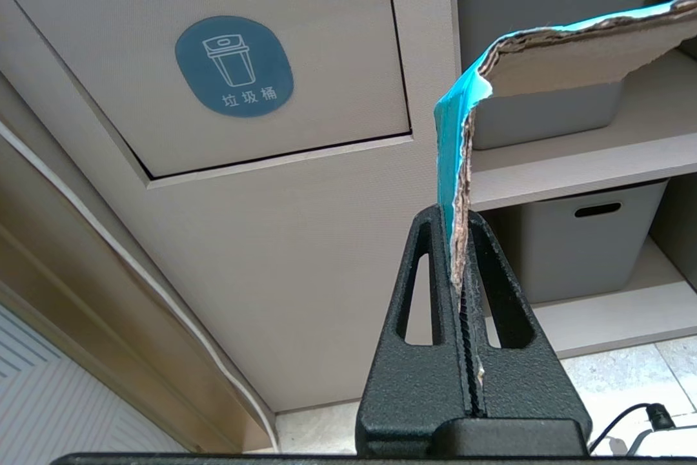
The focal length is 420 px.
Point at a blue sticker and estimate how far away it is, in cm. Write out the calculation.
Position in the image: (232, 60)
Endpoints: (190, 88), (280, 44)
Size in the image = √((280 − 190)² + (88 − 44)²) = 100 px
Actual size ≈ 9.7 cm
Depth = focal length × actual size / size in the image = 420 × 9.7 / 100 = 40.7 cm
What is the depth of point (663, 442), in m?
0.471
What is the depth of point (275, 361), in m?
0.674
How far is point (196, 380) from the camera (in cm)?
61.5
